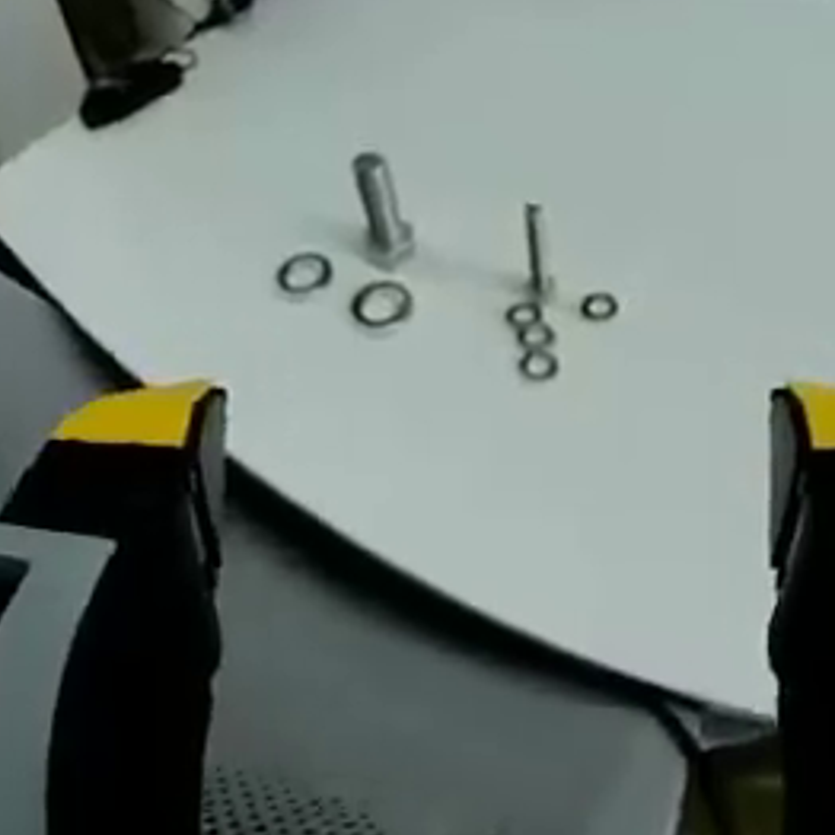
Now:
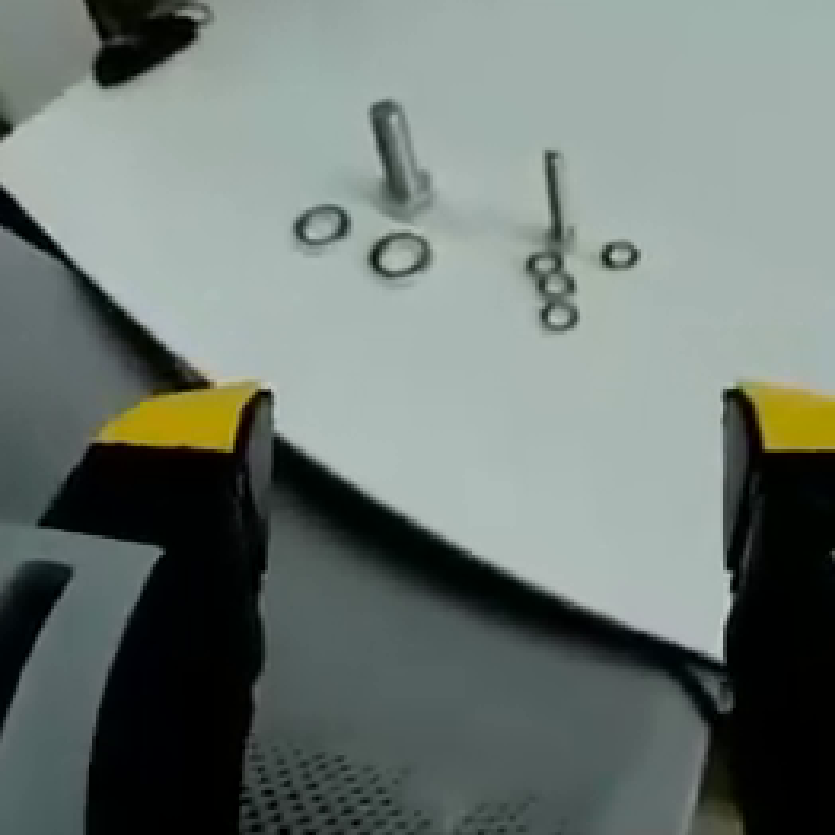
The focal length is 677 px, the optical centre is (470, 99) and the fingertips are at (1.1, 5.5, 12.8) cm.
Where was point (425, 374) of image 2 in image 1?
[404, 420]
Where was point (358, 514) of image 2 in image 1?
[335, 555]
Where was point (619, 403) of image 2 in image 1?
[598, 449]
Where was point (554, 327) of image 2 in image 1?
[533, 376]
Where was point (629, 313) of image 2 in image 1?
[609, 363]
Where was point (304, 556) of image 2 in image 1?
[279, 590]
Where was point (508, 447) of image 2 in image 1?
[486, 493]
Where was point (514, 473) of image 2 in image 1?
[492, 517]
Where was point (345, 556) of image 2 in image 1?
[322, 594]
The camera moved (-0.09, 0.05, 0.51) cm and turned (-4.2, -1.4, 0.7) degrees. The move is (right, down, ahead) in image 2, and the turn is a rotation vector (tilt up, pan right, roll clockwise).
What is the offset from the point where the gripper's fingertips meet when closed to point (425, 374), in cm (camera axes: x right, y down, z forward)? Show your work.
Match in image 1: (404, 420)
Lens distortion: too large to triangulate
Estimated depth ≈ 29.7 cm
Right of the camera ≈ -2.1 cm
Down from the camera ≈ 12.9 cm
Offset = (right, down, depth) - fingertips = (-2.1, 12.9, 29.7) - (1.1, 5.5, 12.8) = (-3.2, 7.4, 16.9) cm
Would closing now pinch that exact spot? no
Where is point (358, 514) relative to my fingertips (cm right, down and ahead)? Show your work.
Match in image 1: (335, 555)
Lens distortion: too large to triangulate
Estimated depth ≈ 24.1 cm
Right of the camera ≈ -4.7 cm
Down from the camera ≈ 17.4 cm
Offset = (right, down, depth) - fingertips = (-4.7, 17.4, 24.1) - (1.1, 5.5, 12.8) = (-5.8, 11.9, 11.3) cm
Would closing now pinch that exact spot? no
